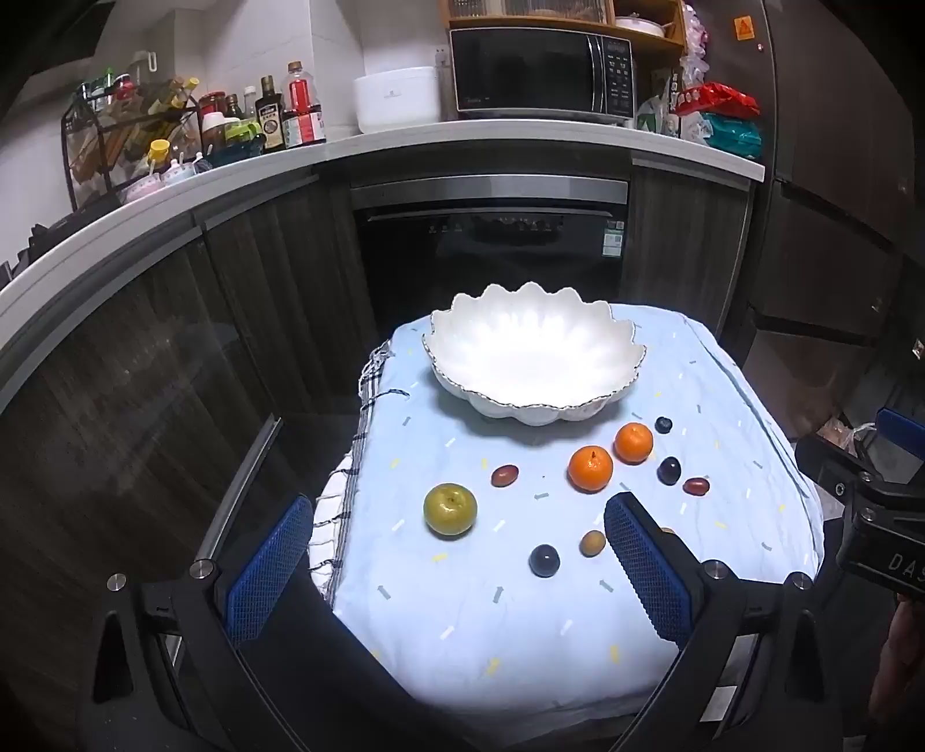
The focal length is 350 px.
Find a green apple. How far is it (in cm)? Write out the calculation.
Pixel: (450, 511)
Edge pixels: (423, 510), (477, 510)
Size in pixels = 477 − 423 = 54 px
Real size ≈ 4.7 cm
Distance from the camera = focal length × real size / size in pixels = 350 × 4.7 / 54 = 30.5 cm
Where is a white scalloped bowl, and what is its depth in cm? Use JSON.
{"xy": [535, 353], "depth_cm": 50.3}
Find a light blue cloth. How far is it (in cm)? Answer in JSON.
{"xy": [521, 614], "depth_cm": 24.6}
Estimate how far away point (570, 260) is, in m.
0.70
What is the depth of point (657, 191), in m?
0.56
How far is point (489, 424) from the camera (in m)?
0.41
